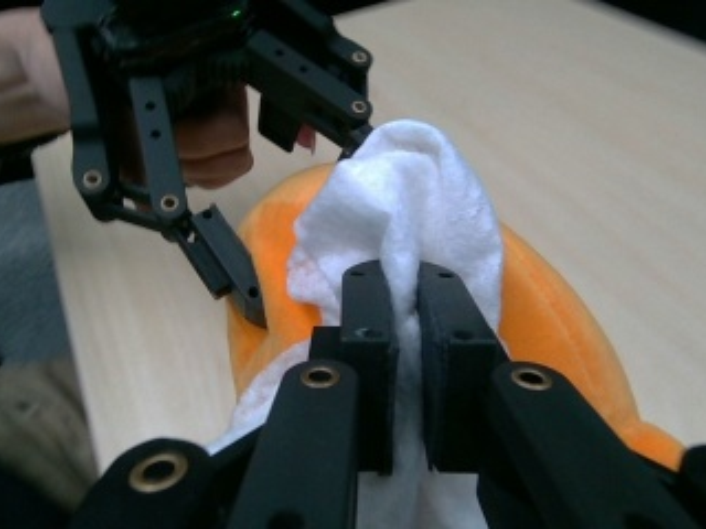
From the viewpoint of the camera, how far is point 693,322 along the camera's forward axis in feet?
0.87

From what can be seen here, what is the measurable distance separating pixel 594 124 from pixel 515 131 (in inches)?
2.60

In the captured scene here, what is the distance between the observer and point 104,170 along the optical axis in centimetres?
14.1

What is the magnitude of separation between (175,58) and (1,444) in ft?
0.91

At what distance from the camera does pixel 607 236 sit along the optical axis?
0.31 metres

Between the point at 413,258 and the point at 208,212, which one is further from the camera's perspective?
the point at 208,212

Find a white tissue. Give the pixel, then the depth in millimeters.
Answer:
[411, 210], 111 millimeters

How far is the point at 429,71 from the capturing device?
460 millimetres

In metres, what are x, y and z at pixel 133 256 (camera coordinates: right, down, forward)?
(-0.144, -0.005, 0.311)

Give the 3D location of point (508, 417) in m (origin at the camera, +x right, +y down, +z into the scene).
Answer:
(0.020, 0.020, 0.063)

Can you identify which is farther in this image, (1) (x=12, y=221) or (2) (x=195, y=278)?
(1) (x=12, y=221)

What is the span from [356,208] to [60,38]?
119 millimetres

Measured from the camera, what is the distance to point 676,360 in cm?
24.9

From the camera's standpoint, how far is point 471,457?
78 millimetres

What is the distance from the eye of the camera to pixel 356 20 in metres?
0.54

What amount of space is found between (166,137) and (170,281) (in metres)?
0.17

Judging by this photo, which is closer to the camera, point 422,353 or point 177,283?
point 422,353

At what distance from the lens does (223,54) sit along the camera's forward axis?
0.17m
